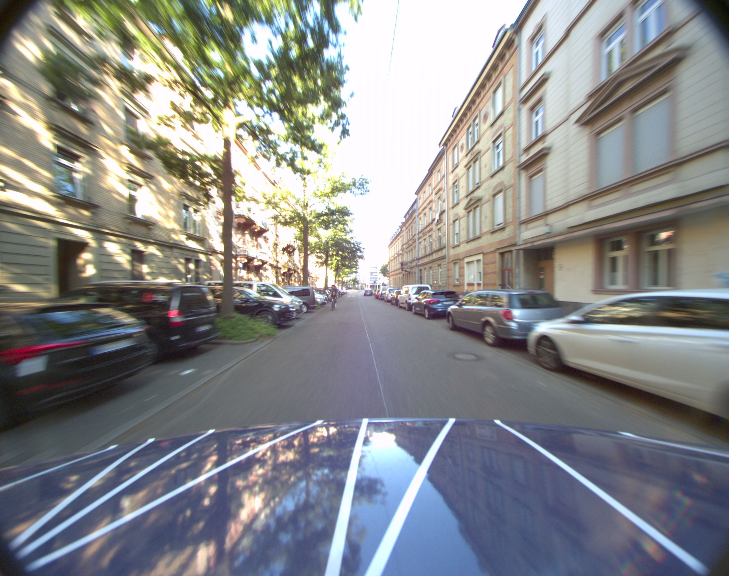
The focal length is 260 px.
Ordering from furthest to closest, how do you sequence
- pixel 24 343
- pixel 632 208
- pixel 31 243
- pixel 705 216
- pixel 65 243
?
pixel 65 243, pixel 31 243, pixel 632 208, pixel 705 216, pixel 24 343

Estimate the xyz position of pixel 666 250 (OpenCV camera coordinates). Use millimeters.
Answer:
(8887, -1194, 7559)

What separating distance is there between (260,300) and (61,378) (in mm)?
8149

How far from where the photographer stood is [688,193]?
6.59 meters

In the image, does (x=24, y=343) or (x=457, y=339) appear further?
(x=457, y=339)

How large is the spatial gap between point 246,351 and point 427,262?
26862mm

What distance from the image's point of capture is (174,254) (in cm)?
1552

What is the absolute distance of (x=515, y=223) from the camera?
14.0 meters

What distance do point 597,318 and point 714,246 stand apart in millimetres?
5704

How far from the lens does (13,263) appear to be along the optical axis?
8.34 metres

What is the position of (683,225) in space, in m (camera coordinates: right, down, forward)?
(8.56, -1.76, 6.89)

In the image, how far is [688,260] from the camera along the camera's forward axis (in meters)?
6.81

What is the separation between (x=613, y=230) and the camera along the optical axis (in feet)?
26.4

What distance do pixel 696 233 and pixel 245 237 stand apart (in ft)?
93.2

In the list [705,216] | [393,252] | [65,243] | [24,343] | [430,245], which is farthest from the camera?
[393,252]

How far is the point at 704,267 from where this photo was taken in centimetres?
649

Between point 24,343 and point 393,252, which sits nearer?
point 24,343

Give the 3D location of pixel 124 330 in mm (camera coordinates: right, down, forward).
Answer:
(-3765, 617, 3984)

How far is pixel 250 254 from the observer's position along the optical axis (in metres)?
24.4

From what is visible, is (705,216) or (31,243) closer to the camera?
(705,216)

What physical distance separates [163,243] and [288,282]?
2713 cm

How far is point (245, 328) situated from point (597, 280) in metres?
12.6

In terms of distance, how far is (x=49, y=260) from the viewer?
30.6 ft
